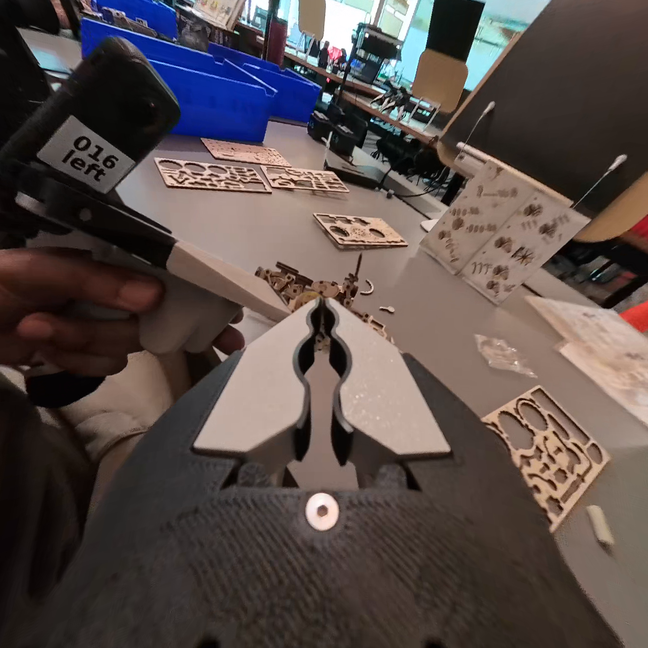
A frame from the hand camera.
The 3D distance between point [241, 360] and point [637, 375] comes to 634mm.
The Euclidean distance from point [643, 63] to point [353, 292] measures 540mm.
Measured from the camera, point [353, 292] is 278mm away.
